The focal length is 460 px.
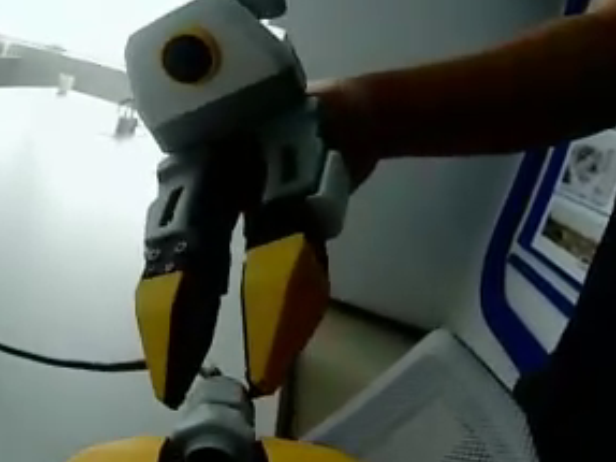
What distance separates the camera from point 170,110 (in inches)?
7.76

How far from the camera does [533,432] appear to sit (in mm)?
223

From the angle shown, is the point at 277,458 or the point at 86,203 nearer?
the point at 277,458

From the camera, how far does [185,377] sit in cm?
14.3

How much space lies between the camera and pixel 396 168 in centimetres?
239.9

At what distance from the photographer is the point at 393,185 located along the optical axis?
7.960ft

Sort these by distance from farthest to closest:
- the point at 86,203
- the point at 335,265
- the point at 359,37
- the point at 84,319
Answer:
the point at 335,265 > the point at 359,37 > the point at 86,203 > the point at 84,319

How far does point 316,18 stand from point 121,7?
1.201 metres

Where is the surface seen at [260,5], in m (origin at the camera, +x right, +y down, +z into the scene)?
(-0.019, -0.109, 0.201)

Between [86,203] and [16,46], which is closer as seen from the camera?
[86,203]

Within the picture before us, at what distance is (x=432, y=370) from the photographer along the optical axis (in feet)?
1.014

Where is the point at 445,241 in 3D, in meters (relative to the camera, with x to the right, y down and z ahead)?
(0.784, 0.058, 2.498)

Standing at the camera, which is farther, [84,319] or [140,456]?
[84,319]

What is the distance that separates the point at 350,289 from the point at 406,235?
17.50 inches

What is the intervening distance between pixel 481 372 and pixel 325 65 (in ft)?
7.604

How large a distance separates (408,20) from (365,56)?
0.332 meters

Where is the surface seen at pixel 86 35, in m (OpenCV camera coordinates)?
(-1.339, -1.258, 2.430)

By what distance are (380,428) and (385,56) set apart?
2334mm

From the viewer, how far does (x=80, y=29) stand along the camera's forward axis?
2415 millimetres

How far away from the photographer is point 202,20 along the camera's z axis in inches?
6.96

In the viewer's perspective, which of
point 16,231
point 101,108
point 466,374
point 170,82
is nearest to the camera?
point 170,82

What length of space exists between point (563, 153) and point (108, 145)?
1842mm

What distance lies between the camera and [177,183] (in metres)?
0.200
